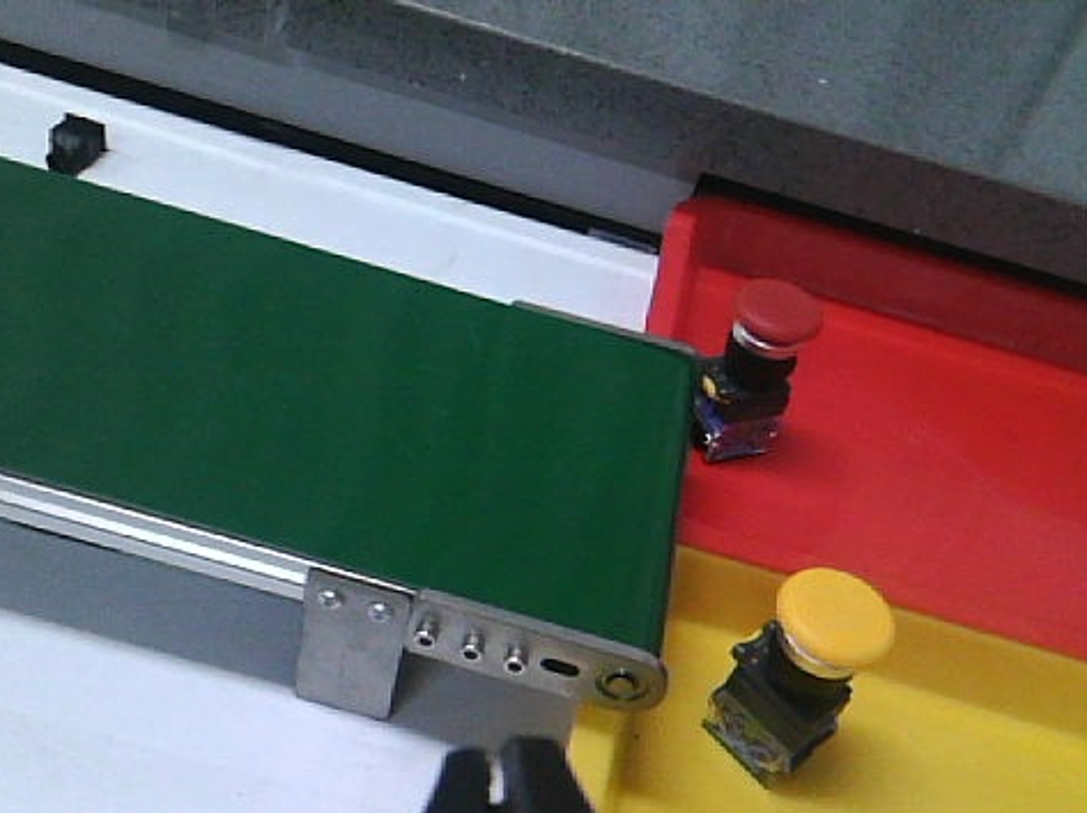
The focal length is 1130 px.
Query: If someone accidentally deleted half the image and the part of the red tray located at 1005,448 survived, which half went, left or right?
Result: left
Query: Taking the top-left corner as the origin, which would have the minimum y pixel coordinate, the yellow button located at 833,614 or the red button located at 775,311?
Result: the red button
